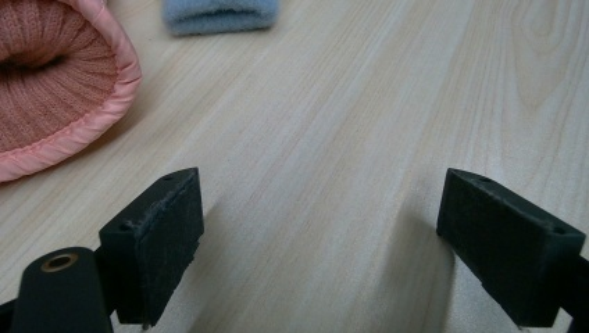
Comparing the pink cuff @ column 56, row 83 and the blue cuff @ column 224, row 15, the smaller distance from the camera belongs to the pink cuff.
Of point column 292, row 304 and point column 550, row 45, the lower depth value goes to point column 292, row 304.
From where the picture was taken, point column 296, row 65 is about 140mm away.
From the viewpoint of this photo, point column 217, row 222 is 106mm away.
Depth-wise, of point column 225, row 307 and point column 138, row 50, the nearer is point column 225, row 307.
